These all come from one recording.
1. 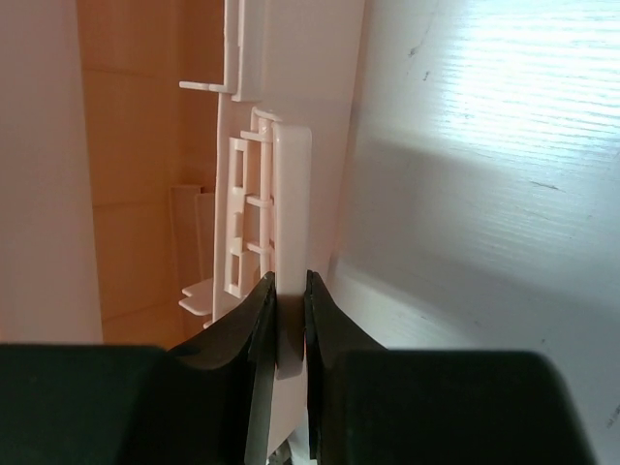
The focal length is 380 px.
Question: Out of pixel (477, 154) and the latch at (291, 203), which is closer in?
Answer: the latch at (291, 203)

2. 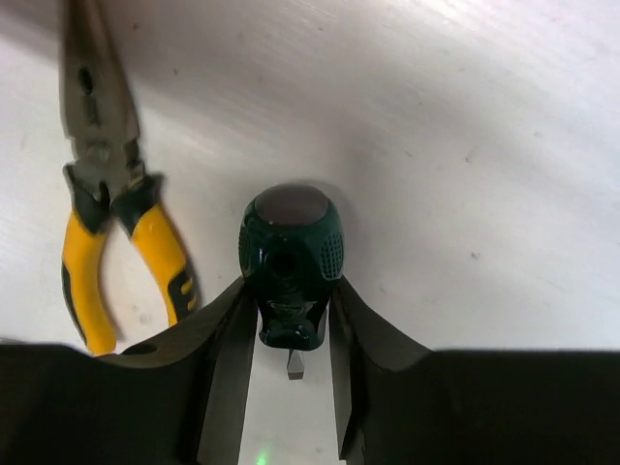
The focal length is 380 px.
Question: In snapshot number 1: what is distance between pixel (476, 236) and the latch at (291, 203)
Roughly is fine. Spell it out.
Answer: twelve centimetres

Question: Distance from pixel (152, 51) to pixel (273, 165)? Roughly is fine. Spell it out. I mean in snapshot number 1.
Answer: twenty-two centimetres

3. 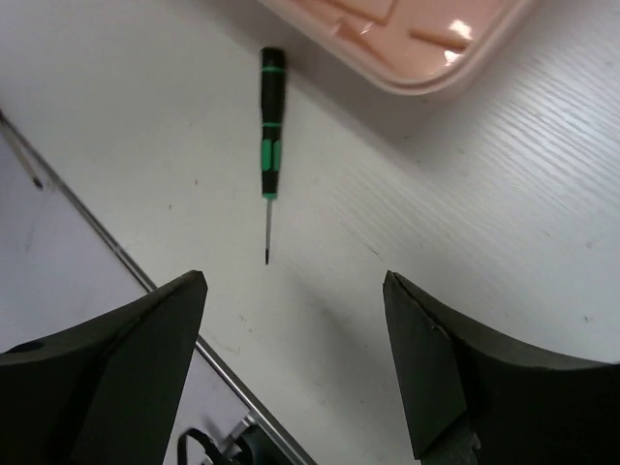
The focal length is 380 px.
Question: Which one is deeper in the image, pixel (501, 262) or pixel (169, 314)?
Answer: pixel (501, 262)

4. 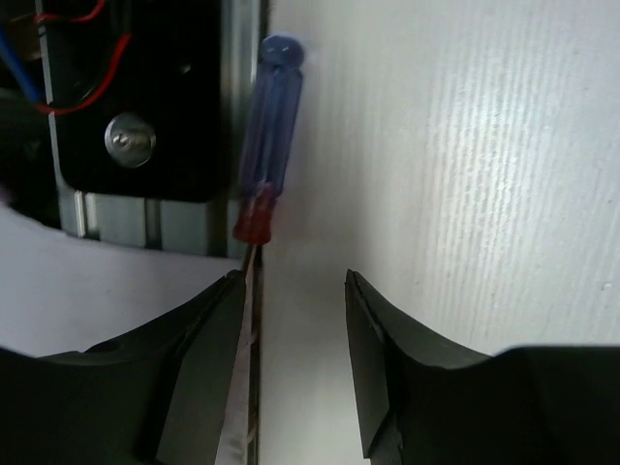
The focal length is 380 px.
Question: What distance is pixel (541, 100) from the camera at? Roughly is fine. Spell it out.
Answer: thirteen centimetres

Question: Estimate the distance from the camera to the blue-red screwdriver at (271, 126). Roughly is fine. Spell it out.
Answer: fourteen centimetres

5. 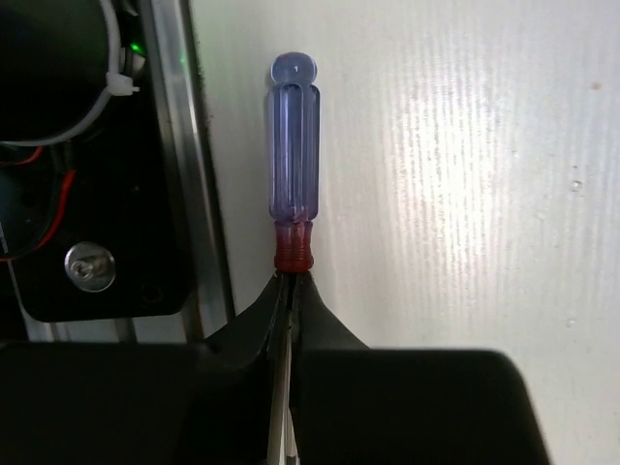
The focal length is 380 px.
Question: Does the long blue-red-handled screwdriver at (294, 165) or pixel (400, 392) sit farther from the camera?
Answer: the long blue-red-handled screwdriver at (294, 165)

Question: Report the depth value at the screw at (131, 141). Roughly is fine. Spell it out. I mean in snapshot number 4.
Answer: fourteen centimetres

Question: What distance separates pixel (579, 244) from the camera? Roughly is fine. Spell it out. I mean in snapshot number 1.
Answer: seventeen centimetres

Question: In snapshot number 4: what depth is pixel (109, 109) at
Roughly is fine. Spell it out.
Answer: fourteen centimetres

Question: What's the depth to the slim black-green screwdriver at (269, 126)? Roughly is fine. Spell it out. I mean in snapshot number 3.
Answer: twenty-six centimetres

